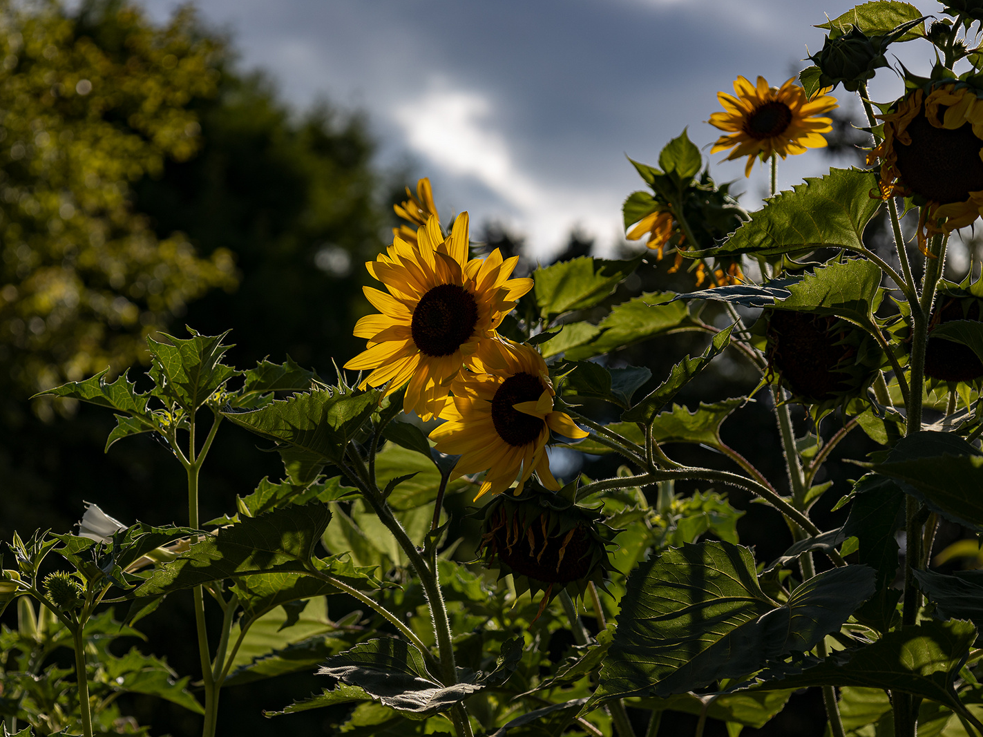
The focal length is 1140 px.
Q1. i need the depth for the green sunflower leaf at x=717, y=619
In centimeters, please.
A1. That's 75.4 cm.

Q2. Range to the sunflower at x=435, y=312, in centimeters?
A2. About 86.8 cm.

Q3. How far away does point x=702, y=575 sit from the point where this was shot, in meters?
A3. Roughly 0.783 m from the viewpoint.

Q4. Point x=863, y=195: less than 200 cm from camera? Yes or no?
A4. yes

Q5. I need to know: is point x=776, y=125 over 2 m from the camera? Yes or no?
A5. no

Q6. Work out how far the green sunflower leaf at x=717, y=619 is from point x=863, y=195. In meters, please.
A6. ~0.319 m

